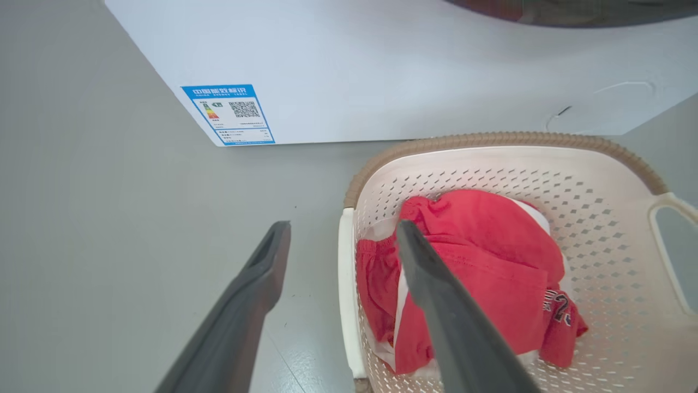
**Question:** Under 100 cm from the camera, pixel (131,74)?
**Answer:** yes

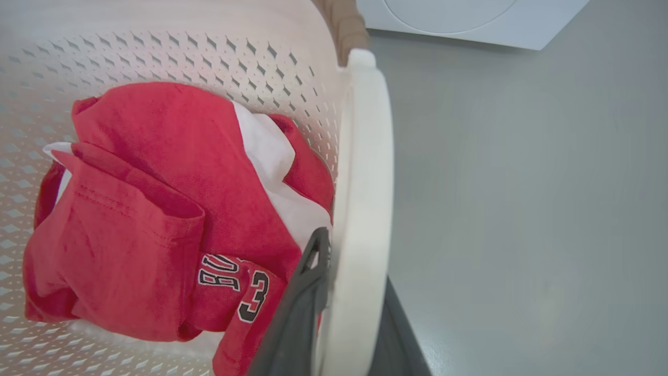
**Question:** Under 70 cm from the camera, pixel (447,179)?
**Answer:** yes

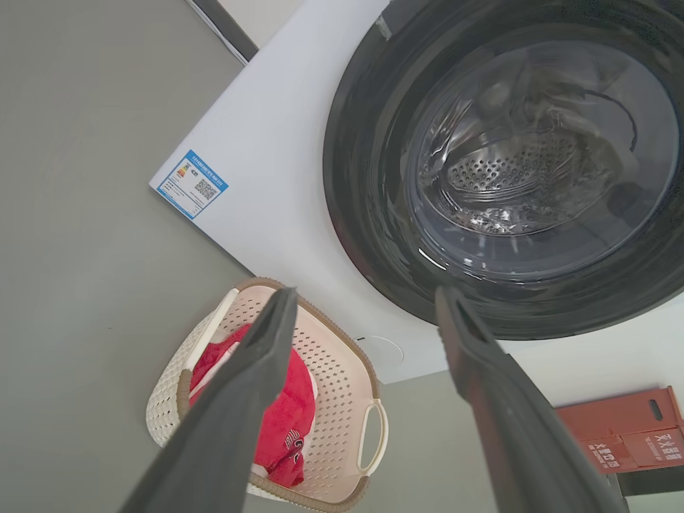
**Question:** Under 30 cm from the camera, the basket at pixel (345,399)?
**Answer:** no

